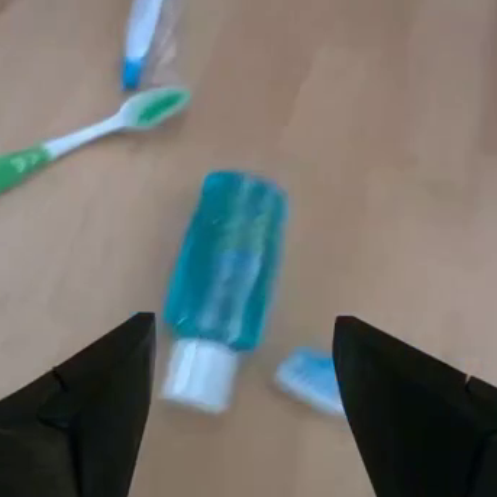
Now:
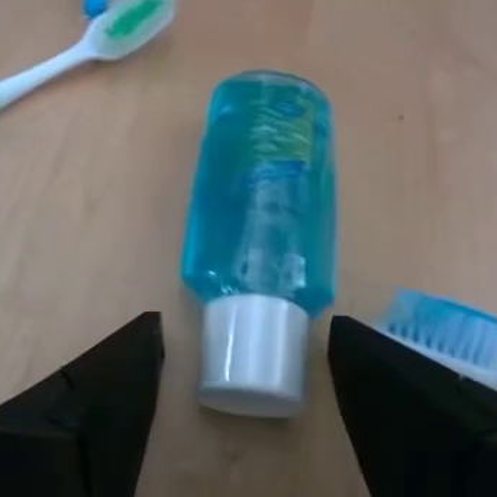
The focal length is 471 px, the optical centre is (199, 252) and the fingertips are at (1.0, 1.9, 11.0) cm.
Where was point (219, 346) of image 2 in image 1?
[181, 370]
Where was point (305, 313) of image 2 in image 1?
[238, 355]
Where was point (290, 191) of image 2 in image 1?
[241, 275]
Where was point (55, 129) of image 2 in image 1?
[91, 180]
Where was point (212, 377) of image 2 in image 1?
[175, 388]
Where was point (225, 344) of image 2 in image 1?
[185, 369]
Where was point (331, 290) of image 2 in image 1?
[255, 343]
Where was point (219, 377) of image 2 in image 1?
[179, 389]
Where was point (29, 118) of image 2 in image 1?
[72, 169]
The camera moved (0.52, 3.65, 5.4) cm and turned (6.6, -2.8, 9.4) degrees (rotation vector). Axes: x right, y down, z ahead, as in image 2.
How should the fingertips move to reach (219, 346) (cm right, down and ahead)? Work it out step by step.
In image 1: (181, 370)
Lens distortion: small
With the camera's turn undone = (181, 370) rotated by (-6.6, 2.8, -9.4) degrees = (229, 429)
Parallax in y = 429 - 346 = 83 px
Pixels from centre = 429 - 252 = 177 px
Depth = (focal length · move down - pixels from centre · move ahead) / parallax = (471 · 3.65 - 177 · 5.4) / 83 = (1719.15 - 955.8) / 83 = 763.35 / 83 = 9.2 cm
Right of the camera = (x - centre x) · depth / focal length = (219 - 199) · 9.2 / 471 = 0.4 cm
Down from the camera = (y - centre y) · depth / focal length = (346 - 252) · 9.2 / 471 = 1.8 cm
From the fingertips = (right, down, depth) - fingertips = (0.4, 1.8, 9.2) - (1.0, 1.9, 11.0) = (-0.6, -0.1, -1.8) cm
Is that point where the fingertips would close? yes
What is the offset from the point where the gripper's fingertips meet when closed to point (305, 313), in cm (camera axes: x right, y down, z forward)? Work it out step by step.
In image 1: (238, 355)
Lens distortion: small
With the camera's turn undone = (238, 355) rotated by (-6.6, 2.8, -9.4) degrees = (284, 404)
Parallax in y = 404 - 313 = 91 px
Pixels from centre = 404 - 252 = 152 px
Depth = (focal length · move down - pixels from centre · move ahead) / parallax = (471 · 3.65 - 152 · 5.4) / 91 = (1719.15 - 820.8) / 91 = 898.35 / 91 = 9.9 cm
Right of the camera = (x - centre x) · depth / focal length = (305 - 199) · 9.9 / 471 = 2.2 cm
Down from the camera = (y - centre y) · depth / focal length = (313 - 252) · 9.9 / 471 = 1.3 cm
From the fingertips = (right, down, depth) - fingertips = (2.2, 1.3, 9.9) - (1.0, 1.9, 11.0) = (1.2, -0.6, -1.1) cm
Is that point where the fingertips would close? yes
